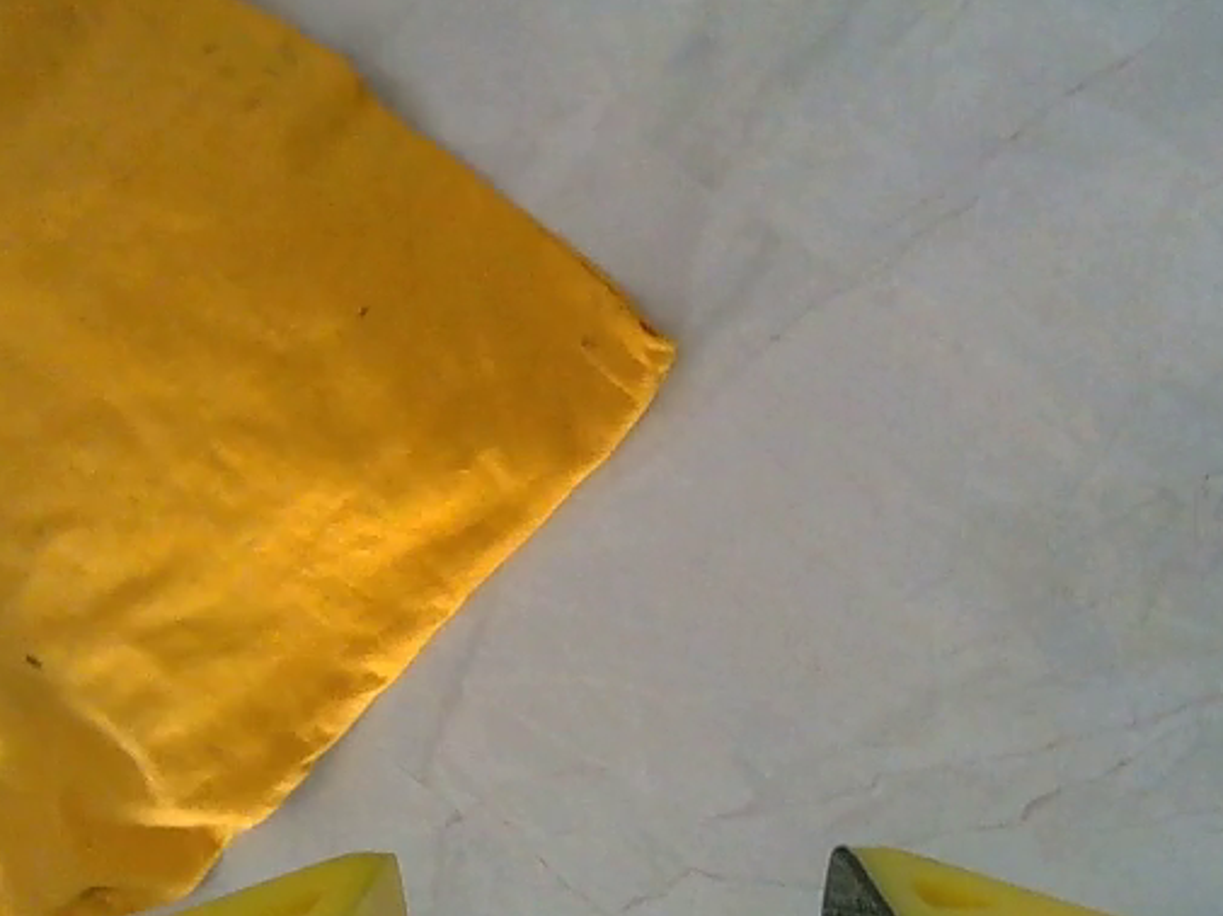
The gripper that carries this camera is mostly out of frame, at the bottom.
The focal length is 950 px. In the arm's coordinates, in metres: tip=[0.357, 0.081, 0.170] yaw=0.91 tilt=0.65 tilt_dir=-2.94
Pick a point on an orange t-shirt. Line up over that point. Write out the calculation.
Orange t-shirt: pixel (151, 393)
Spot straight below the gripper: (934, 653)
Offset right in the picture ~ -0.232 m
Offset up in the picture ~ 0.073 m
Picture right, in the arm's axes = (cos(yaw), sin(yaw)) = (cos(0.91), sin(0.91)) = (0.614, 0.790)
Picture up, in the arm's axes = (-sin(yaw), cos(yaw)) = (-0.790, 0.614)
Move = offset right * picture right + offset up * picture up = -0.232 * (0.614, 0.790) + 0.073 * (-0.790, 0.614) = (-0.200, -0.138) m
Target = tip + move = (0.357, 0.081) + (-0.200, -0.138) = (0.157, -0.057) m
Distance to move = sqrt((-0.200)**2 + (-0.138)**2) = 0.243 m
Lined up to begin with (within 0.02 m)? 0.243 >= 0.02, so no
